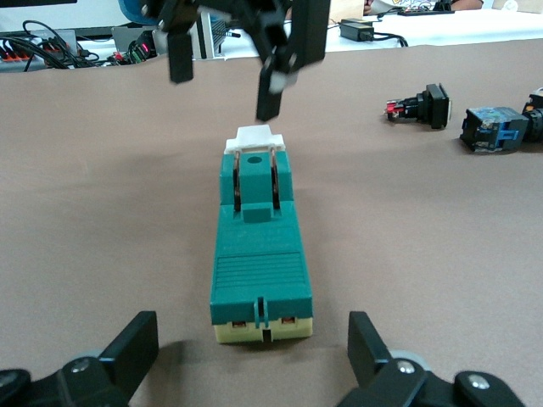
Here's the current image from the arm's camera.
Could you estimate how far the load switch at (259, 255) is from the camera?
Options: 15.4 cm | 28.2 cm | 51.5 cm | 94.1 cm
15.4 cm
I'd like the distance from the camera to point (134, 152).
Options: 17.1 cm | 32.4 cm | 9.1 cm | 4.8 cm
32.4 cm
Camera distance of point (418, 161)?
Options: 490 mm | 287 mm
287 mm
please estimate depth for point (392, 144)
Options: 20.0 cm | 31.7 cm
31.7 cm
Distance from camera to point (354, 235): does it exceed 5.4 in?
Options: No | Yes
Yes
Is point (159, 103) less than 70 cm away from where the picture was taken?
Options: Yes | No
Yes
